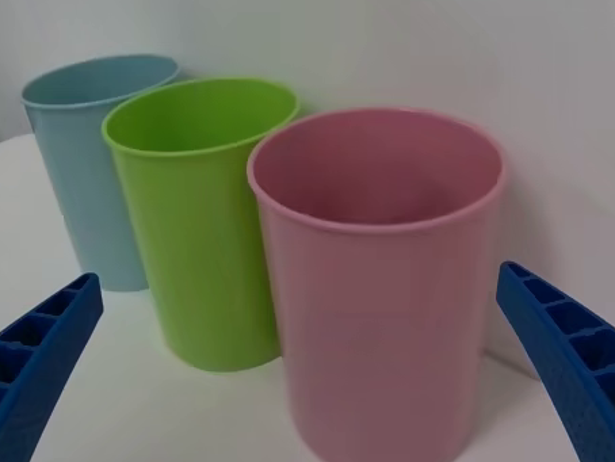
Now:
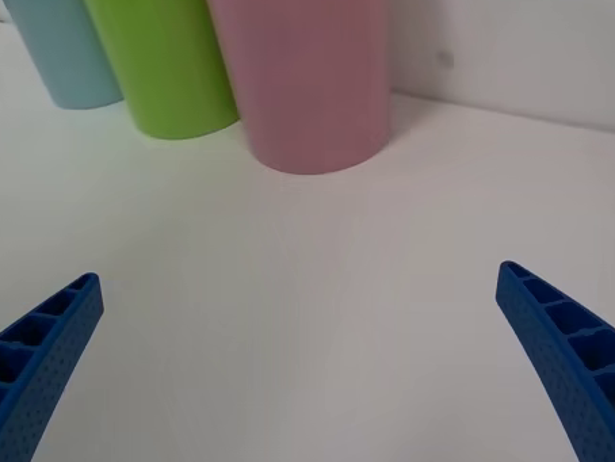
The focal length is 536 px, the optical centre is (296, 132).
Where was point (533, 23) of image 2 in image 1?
out of view
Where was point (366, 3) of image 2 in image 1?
[466, 302]
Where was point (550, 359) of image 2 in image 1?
on the gripper
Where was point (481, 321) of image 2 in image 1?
out of view
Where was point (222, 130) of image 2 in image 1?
[261, 366]
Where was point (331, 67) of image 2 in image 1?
[410, 373]
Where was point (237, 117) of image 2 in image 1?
[281, 350]
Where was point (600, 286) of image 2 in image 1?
out of view
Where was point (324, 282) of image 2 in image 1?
out of view
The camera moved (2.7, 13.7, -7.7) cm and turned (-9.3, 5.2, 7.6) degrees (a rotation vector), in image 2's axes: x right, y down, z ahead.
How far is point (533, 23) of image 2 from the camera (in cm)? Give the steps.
Same point in image 1: out of view, so can't triangulate
Depth: about 46.6 cm
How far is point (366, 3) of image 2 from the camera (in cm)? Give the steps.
Same point in image 1: (466, 302)
Lens distortion: small
With the camera's turn undone = (466, 302) rotated by (9.3, -5.2, -7.6) degrees = (423, 188)
Shift in y = 188 - 3 = 185 px
Pixels from centre = 188 - 132 = 56 px
Depth = (focal length * move down - pixels from centre * move ahead) / shift = (536 * 13.7 - 56 * (-7.7)) / 185 = (7343.2 - (-431.2)) / 185 = 7774.4 / 185 = 42.0 cm
